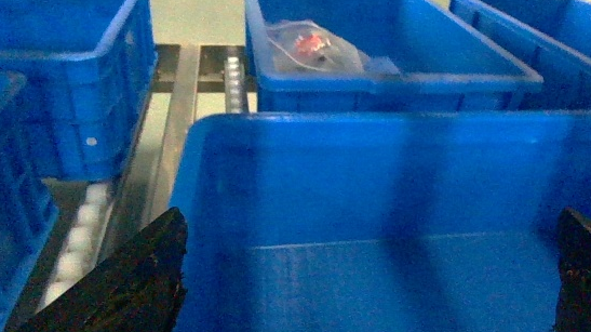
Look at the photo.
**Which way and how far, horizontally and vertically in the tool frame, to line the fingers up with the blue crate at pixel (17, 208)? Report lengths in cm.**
It's 30.0 centimetres left and 19.7 centimetres down in the gripper's frame.

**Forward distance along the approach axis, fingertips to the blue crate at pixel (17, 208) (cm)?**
Approximately 23.4 centimetres.

